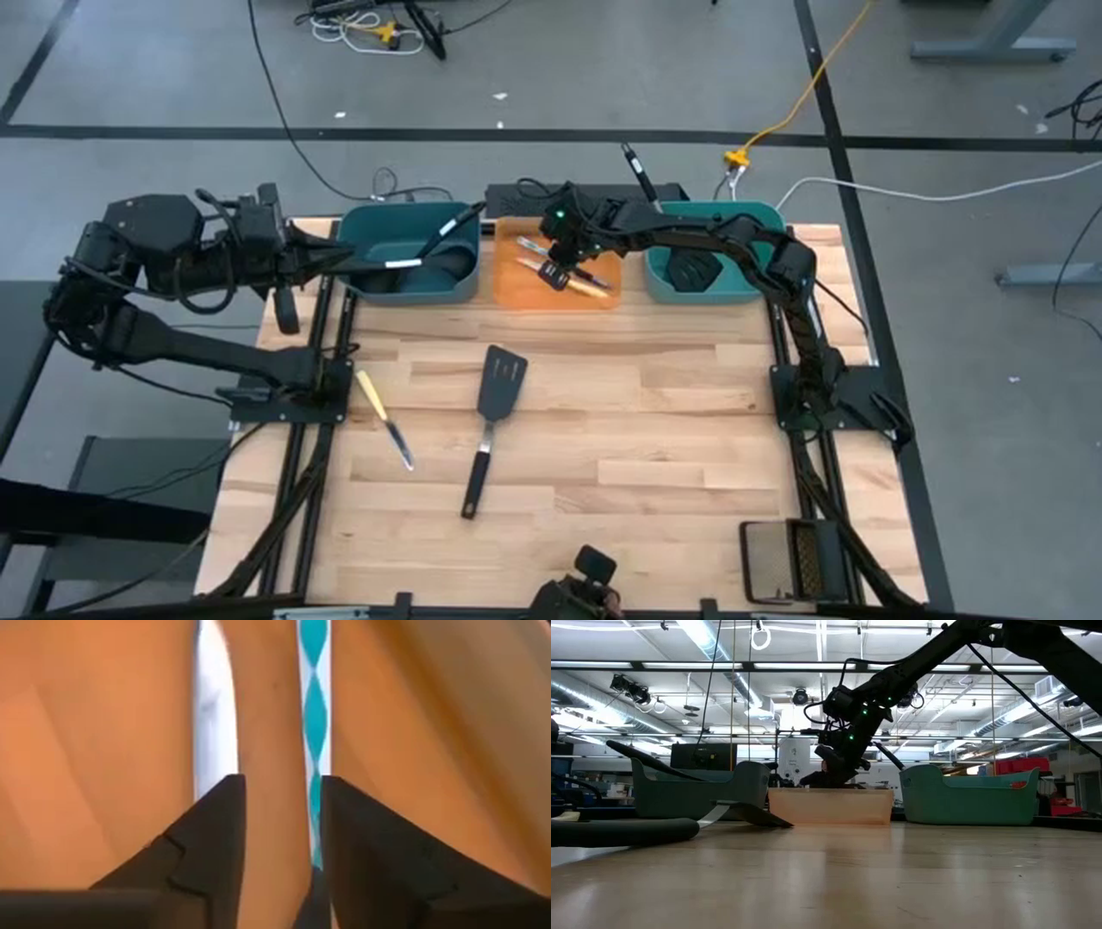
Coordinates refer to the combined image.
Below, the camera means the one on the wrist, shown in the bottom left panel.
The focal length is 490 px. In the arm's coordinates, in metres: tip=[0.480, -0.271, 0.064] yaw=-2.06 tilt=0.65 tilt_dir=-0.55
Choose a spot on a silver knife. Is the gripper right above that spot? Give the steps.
Silver knife: at (211, 717)
Going straight down, the gripper lands at: (264, 817)
Gap right in the picture ≈ -0.019 m
Gap up in the picture ≈ 0.034 m
Picture right, in the arm's axes = (cos(yaw), sin(yaw)) = (cos(-2.06), sin(-2.06)) = (-0.470, -0.883)
Picture up, in the arm's axes = (-sin(yaw), cos(yaw)) = (0.883, -0.470)
Move = gap right × picture right + gap up × picture up = -0.019 × (-0.470, -0.883) + 0.034 × (0.883, -0.470) = (0.039, 0.001) m
New position = tip + move = (0.480, -0.271) + (0.039, 0.001) = (0.519, -0.270) m
Distance to move = √(0.039² + 0.001²) = 0.039 m
Lined up (within 0.02 m)? 0.039 ≥ 0.02, so no
